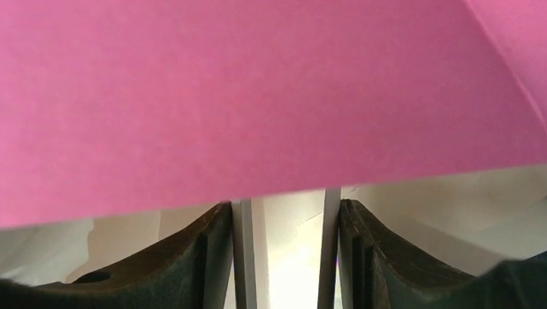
Give me the depth of point column 283, row 242.
=> 0.170 metres.
What's the camera depth reading for point column 239, row 229?
=> 0.143 metres.
If I'm looking through this camera, how far away is point column 497, row 295?
=> 0.036 metres.
Distance of point column 368, row 289 from the lens?
=> 0.088 metres.
